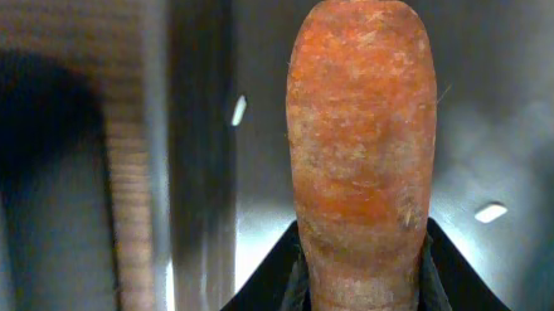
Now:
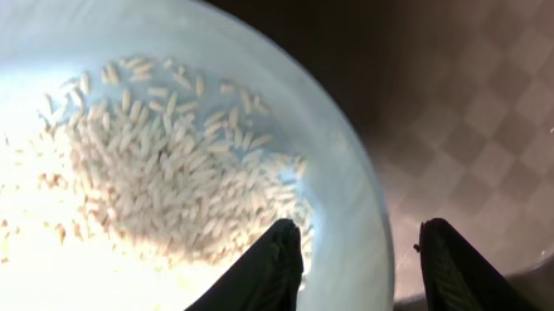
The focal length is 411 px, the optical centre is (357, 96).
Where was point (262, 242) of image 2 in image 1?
on the gripper
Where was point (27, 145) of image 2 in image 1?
out of view
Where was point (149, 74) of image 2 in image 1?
out of view
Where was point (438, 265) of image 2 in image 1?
on the gripper
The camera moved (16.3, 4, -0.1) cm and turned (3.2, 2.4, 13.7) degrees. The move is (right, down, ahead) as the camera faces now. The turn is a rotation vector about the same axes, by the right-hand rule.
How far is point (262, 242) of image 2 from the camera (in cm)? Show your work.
In image 1: it moves with the camera, so can't triangulate
Depth ≈ 8.0 cm
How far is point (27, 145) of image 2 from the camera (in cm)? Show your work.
In image 1: out of view, so can't triangulate
Depth ≈ 10.4 cm
